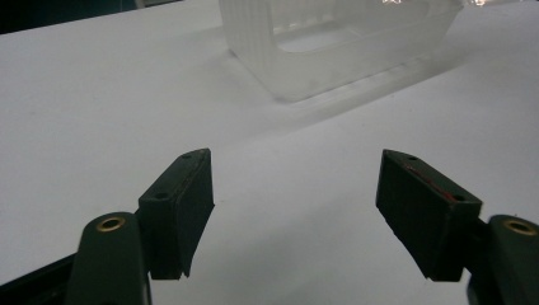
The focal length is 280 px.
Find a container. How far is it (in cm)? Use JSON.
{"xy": [357, 47], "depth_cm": 23.4}
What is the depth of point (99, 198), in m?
0.177
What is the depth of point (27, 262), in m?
0.150
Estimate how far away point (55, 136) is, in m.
0.214
